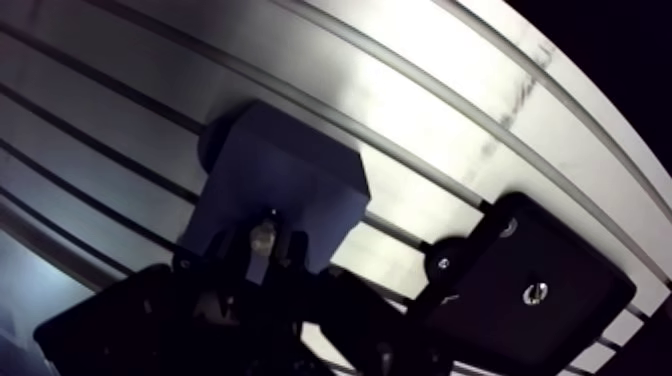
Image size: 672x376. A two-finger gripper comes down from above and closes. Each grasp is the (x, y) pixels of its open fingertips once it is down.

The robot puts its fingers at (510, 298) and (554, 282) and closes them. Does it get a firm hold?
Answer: Yes

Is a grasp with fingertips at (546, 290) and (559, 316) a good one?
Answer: No

